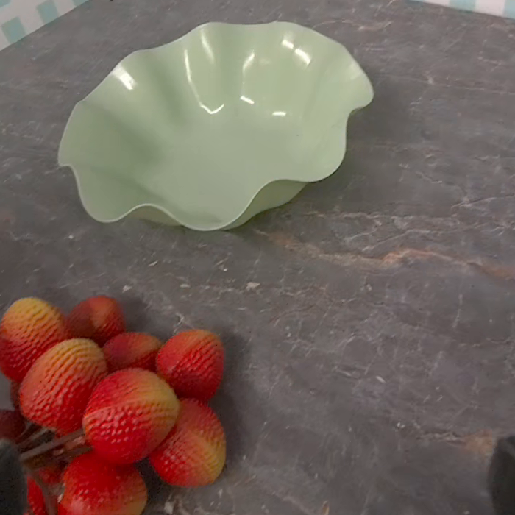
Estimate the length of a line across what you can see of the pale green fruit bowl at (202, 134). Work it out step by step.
Actual span ≈ 21.6 cm
Edge pixels: (78, 191), (353, 58)
Span in the image = sqrt((353 - 78)^2 + (191 - 58)^2) = 305 px
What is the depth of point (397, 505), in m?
0.228
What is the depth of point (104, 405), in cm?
20.9
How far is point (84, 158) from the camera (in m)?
0.366
